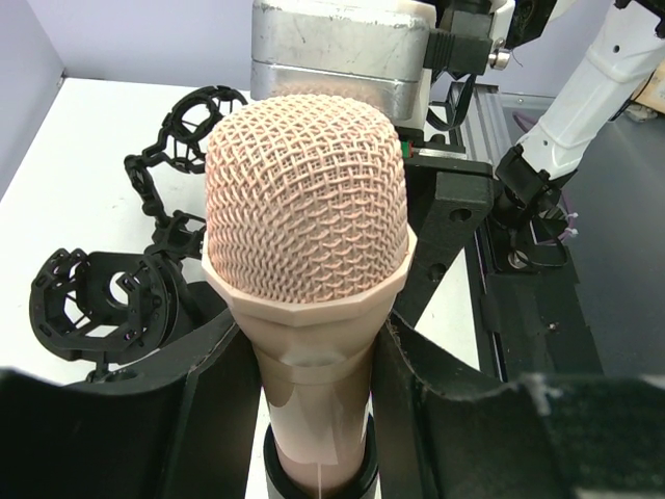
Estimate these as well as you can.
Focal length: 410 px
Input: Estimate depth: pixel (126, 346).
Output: It's 302 millimetres away.
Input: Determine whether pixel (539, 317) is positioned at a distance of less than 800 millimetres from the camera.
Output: yes
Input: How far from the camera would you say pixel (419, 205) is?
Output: That's 158 millimetres.
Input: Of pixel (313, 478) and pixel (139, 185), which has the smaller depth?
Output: Pixel (313, 478) is closer.
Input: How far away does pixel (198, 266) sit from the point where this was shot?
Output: Around 576 millimetres.
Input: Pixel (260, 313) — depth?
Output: Maybe 89 millimetres.
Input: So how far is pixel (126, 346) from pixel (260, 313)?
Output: Around 259 millimetres.
